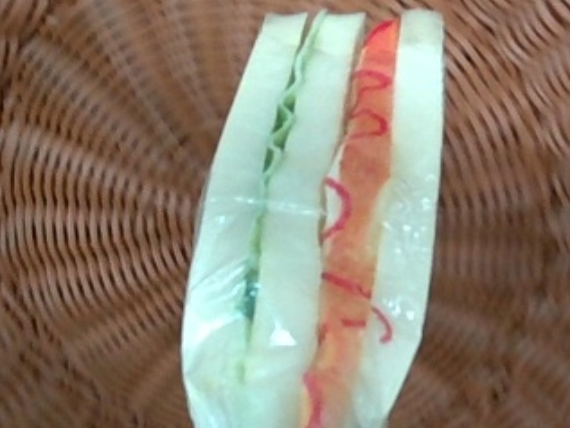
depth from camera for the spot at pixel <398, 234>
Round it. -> 14 centimeters
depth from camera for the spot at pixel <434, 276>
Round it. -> 27 centimeters
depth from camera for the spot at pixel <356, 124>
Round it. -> 15 centimeters
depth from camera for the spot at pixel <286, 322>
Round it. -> 13 centimeters
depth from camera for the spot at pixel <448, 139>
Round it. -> 25 centimeters
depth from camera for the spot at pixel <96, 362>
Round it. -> 30 centimeters
